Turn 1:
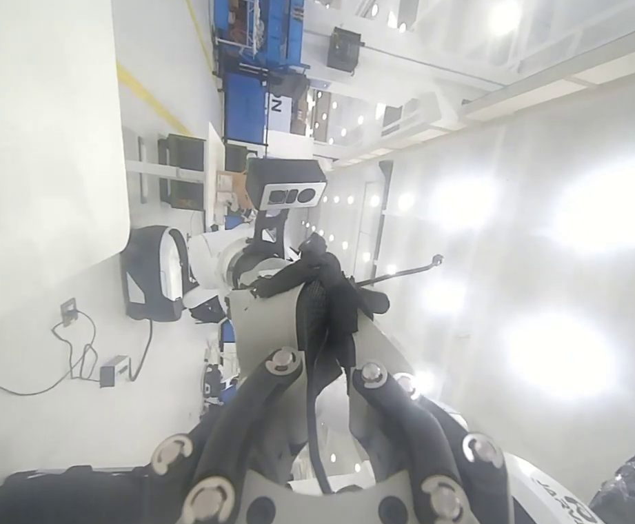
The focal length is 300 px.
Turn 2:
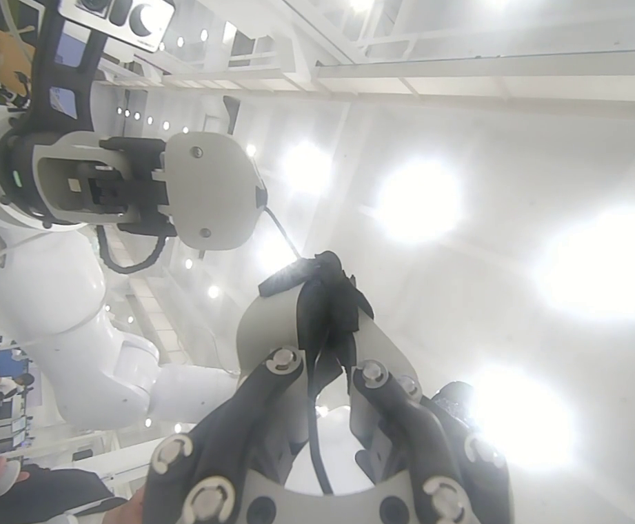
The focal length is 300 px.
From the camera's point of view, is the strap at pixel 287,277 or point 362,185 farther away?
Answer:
Point 362,185
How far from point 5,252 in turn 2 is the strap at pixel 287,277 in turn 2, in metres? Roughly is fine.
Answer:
0.3 m
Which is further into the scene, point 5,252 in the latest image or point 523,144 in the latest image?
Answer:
Point 523,144 in the latest image
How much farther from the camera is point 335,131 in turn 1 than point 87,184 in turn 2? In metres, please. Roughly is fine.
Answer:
6.9 m
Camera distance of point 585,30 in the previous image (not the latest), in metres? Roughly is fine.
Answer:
3.9 m
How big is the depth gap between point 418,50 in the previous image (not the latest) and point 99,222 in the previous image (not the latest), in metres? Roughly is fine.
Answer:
5.0 m
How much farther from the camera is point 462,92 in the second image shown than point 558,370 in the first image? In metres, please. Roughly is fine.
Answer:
0.7 m
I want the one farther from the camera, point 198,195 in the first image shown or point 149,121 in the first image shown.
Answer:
Point 198,195 in the first image shown
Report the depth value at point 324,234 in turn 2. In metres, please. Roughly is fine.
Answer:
5.6 m
